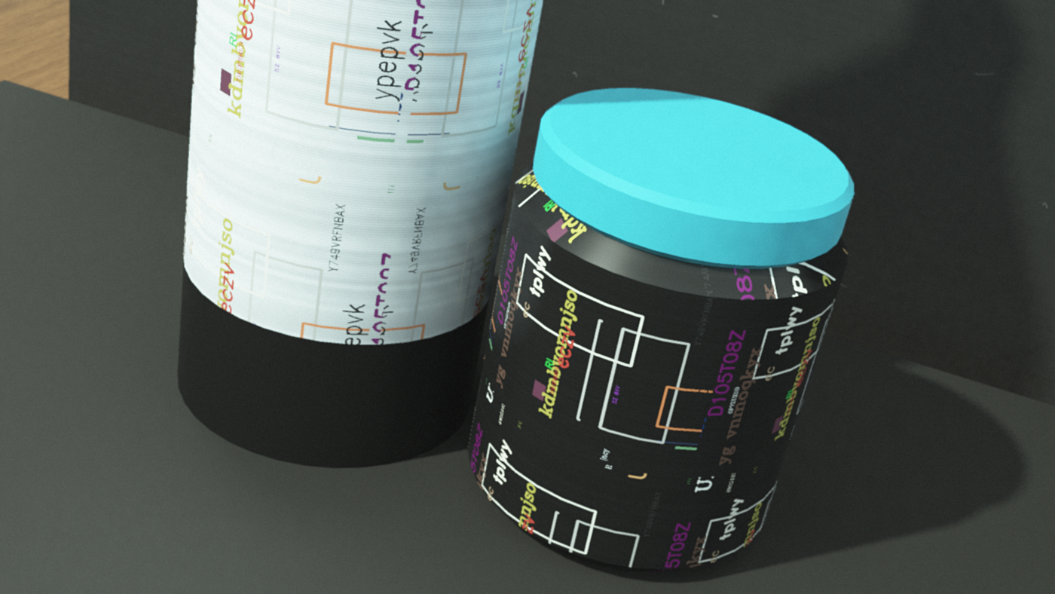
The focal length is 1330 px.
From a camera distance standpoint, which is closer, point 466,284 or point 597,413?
point 597,413

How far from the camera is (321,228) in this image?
330mm

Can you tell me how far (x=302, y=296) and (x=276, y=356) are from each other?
0.067 feet

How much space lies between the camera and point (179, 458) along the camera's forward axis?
0.357 m

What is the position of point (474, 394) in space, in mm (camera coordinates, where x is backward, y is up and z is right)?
(-410, -30, -16)

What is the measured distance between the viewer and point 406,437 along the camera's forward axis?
370 mm

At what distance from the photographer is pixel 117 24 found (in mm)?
607

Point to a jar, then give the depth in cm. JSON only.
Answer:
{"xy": [655, 326], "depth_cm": 30.8}

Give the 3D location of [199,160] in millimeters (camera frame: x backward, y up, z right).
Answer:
(-345, 35, -85)

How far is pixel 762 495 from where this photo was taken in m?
0.349

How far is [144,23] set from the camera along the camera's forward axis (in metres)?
0.602

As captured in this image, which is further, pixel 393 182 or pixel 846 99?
pixel 846 99

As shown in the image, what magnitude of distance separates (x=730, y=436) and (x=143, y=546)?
0.146m

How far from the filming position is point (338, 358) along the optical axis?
0.348 meters

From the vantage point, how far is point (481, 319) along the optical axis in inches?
14.94

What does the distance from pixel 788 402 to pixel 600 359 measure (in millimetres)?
53

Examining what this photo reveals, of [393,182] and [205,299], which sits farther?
[205,299]

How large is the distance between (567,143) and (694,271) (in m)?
0.044
